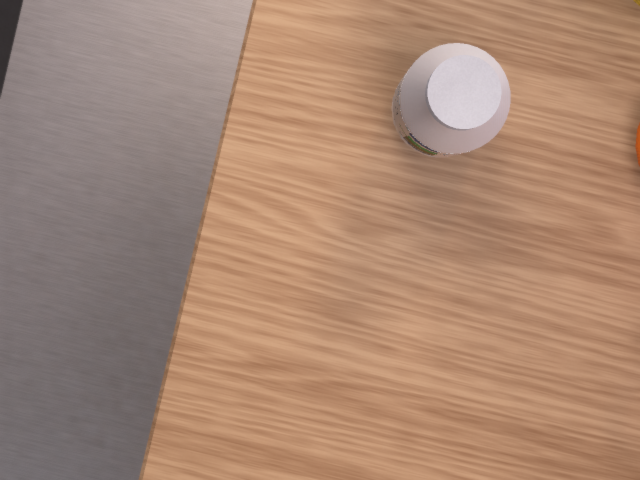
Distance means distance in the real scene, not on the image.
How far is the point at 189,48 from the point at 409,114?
71.3 cm

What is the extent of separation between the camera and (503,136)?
700 mm

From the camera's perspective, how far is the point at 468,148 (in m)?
0.61

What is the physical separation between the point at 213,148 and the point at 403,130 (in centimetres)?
65.8

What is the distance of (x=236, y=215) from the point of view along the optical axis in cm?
70.1

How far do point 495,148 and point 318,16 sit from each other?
0.353ft

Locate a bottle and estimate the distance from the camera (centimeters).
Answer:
(451, 101), 58.0 centimeters

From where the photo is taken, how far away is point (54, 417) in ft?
4.29

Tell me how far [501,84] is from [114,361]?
0.77 metres

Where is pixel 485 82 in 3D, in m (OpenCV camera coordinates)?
(0.067, -0.064, 0.580)

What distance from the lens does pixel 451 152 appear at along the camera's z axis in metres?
0.62

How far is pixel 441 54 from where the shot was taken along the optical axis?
1.988 feet

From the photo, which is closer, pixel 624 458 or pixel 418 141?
pixel 418 141

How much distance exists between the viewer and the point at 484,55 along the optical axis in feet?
2.00

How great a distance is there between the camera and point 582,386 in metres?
0.70

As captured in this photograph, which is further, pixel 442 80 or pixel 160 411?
pixel 160 411

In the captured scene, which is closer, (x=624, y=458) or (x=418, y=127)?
(x=418, y=127)

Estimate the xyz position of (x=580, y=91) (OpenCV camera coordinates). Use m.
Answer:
(0.127, -0.072, 0.699)
